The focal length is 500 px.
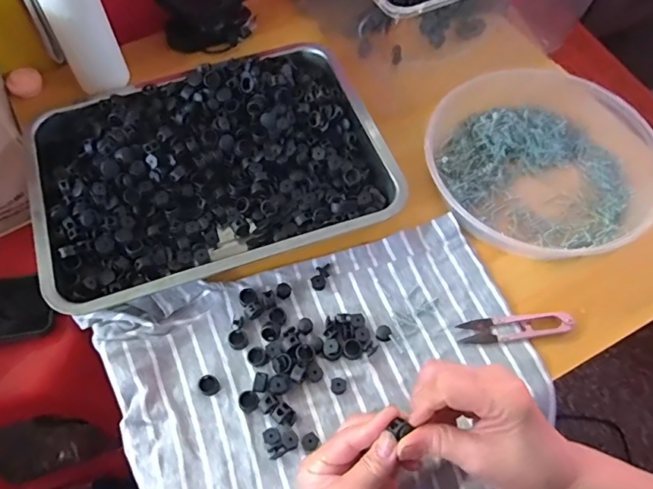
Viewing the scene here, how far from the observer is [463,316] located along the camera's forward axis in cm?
45.9

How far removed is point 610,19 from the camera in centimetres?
134.4

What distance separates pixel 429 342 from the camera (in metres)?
0.44

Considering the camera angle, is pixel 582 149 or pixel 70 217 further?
pixel 582 149

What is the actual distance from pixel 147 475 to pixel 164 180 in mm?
277

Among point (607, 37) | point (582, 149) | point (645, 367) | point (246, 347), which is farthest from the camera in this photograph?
point (607, 37)

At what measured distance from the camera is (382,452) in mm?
339

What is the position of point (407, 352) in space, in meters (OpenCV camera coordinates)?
(0.071, 0.097, 0.439)

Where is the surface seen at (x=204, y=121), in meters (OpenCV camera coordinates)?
(-0.128, -0.127, 0.528)

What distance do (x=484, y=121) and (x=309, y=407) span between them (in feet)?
1.16

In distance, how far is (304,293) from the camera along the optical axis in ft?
1.53

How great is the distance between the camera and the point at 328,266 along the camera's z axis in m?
0.48

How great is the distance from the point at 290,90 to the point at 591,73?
65.0 cm

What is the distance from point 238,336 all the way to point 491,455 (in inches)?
8.96

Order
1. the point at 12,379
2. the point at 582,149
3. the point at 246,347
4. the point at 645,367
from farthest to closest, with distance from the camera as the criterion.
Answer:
the point at 645,367
the point at 582,149
the point at 12,379
the point at 246,347

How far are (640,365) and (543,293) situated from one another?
677 mm

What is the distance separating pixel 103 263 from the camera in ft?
1.51

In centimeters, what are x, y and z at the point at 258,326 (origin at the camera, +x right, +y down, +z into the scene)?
(-6.2, 7.6, 44.7)

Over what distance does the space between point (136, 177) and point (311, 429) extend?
0.30 m

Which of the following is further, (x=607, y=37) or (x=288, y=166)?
(x=607, y=37)

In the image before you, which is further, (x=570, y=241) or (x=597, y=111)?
(x=597, y=111)

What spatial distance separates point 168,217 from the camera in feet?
1.59

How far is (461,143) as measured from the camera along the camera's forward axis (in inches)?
21.65
